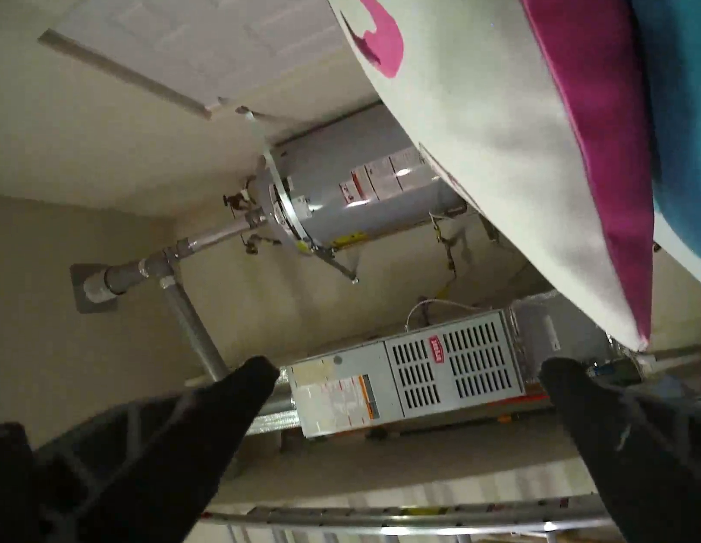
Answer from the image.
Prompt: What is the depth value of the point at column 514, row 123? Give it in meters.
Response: 0.171m

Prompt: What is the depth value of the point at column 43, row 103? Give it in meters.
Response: 1.489m

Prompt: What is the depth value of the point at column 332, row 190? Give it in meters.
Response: 2.063m

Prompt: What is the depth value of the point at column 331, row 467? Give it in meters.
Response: 2.183m

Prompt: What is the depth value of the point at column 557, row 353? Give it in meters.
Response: 1.674m

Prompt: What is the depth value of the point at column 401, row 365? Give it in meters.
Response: 1.761m

